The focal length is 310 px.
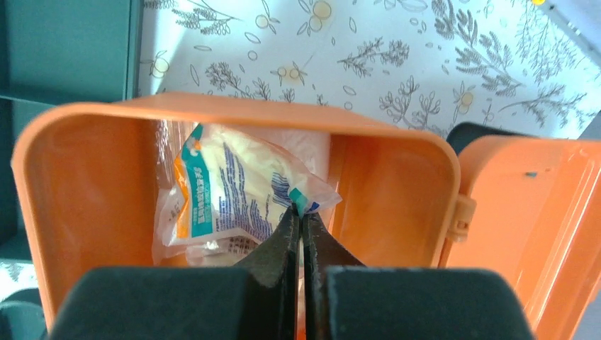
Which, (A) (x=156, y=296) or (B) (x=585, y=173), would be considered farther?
(B) (x=585, y=173)

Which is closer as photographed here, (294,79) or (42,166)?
(42,166)

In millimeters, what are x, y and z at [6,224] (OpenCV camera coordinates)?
(-207, 36, 211)

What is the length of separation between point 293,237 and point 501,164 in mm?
109

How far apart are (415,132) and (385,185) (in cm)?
6.9

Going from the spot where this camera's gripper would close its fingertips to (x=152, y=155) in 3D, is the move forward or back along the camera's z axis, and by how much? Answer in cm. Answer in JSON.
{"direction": "forward", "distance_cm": 5.1}

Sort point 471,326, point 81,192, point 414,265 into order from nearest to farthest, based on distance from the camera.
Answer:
point 471,326 → point 81,192 → point 414,265

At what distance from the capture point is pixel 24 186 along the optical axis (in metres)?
0.10

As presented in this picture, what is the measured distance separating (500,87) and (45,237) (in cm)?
30.8

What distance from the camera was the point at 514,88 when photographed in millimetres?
256

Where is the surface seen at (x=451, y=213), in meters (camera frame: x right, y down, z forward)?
(0.062, 0.017, 0.128)

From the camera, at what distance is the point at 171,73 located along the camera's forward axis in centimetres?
20.6

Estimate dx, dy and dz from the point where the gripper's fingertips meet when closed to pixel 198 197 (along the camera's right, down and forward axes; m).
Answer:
(-0.054, -0.006, 0.010)

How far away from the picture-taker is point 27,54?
185 millimetres

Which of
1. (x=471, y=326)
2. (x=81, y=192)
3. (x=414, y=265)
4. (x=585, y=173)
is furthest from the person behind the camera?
(x=585, y=173)

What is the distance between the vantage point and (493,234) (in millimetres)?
216

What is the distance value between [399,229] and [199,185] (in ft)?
0.35

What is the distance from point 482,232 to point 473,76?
12.6cm

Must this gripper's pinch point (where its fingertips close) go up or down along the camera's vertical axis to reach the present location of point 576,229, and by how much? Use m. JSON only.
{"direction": "down", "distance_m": 0.022}

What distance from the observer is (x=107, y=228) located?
0.479 feet

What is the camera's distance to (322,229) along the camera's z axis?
10.9cm

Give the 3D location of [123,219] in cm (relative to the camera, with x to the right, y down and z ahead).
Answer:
(-9.6, 2.5, 16.3)

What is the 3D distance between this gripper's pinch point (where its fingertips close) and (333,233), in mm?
120

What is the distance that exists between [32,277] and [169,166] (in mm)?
149

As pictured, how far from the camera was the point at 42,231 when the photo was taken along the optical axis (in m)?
0.10

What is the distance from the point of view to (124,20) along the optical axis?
0.620 ft

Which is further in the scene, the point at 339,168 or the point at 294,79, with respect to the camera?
the point at 339,168
